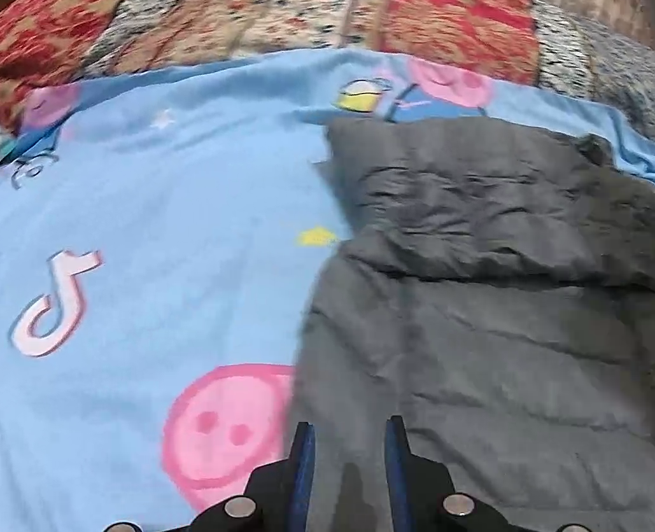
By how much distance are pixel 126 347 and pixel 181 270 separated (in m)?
0.07

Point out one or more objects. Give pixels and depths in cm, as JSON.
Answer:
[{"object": "grey quilted jacket", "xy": [536, 361], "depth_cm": 19.7}, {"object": "light blue cartoon bedsheet", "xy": [141, 208], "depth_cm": 33.1}, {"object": "patchwork quilt", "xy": [282, 4], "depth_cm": 50.0}]

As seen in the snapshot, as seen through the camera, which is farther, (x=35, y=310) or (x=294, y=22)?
(x=294, y=22)

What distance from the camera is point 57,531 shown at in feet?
0.43

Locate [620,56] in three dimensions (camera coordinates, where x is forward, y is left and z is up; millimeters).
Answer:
(469, -494, 402)

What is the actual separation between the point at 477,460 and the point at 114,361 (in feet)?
0.70

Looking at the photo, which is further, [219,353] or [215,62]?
[215,62]

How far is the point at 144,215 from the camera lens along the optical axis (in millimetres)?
322

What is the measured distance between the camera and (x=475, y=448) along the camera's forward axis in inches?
6.39

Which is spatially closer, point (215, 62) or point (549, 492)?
point (549, 492)

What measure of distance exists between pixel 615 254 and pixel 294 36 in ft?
1.51

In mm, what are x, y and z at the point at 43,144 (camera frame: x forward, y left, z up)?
(444, 412, 200)

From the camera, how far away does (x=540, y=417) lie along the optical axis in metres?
0.17

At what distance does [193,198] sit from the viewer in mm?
336

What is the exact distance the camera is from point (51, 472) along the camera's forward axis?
0.15m

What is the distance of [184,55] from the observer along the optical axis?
1.536 feet

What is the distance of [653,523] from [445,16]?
2.088 feet

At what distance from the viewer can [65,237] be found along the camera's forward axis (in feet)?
1.01
